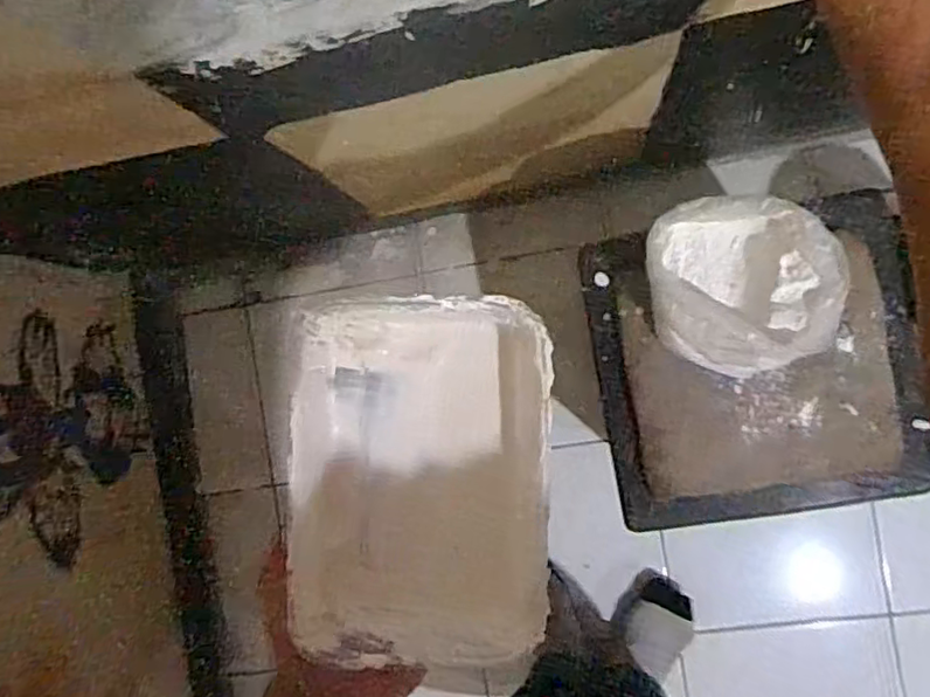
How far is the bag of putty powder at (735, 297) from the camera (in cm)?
67.2
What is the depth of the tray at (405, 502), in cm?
35.3
